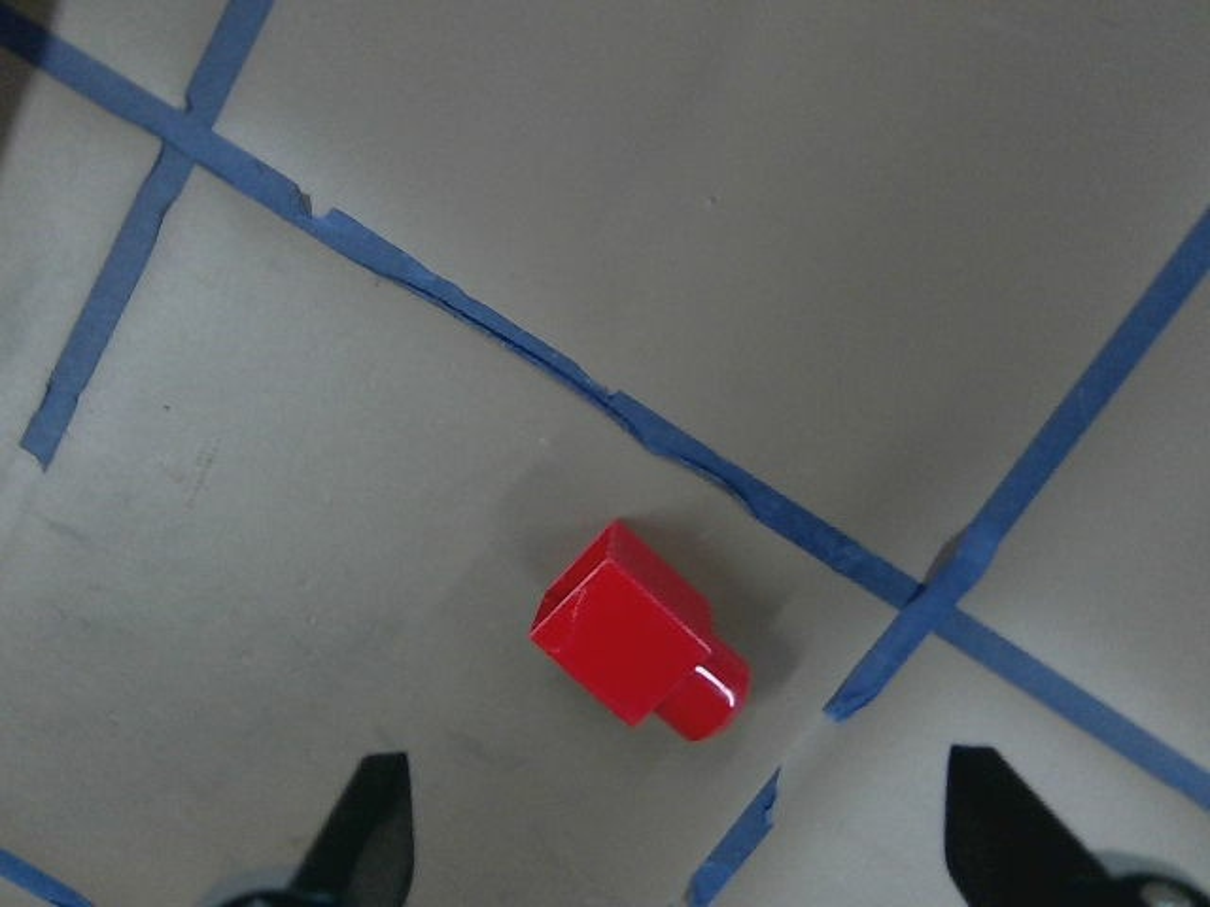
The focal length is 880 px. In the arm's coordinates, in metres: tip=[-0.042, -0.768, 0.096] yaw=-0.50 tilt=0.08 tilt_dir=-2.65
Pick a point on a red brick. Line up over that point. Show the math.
Red brick: pixel (639, 632)
Where the gripper would land: (668, 650)
Offset right in the image ≈ -0.007 m
Offset up in the image ≈ 0.004 m
Image right, in the arm's axes = (cos(yaw), sin(yaw)) = (cos(-0.50), sin(-0.50)) = (0.878, -0.479)
Image up, in the arm's axes = (-sin(yaw), cos(yaw)) = (0.479, 0.878)
Move = offset right * image right + offset up * image up = -0.007 * (0.878, -0.479) + 0.004 * (0.479, 0.878) = (-0.004, 0.007) m
Target = tip + move = (-0.042, -0.768) + (-0.004, 0.007) = (-0.046, -0.761) m
Distance to move = sqrt((-0.004)^2 + 0.007^2) = 0.008 m
Already lined up (within 0.02 m)? 0.008 < 0.02, so yes
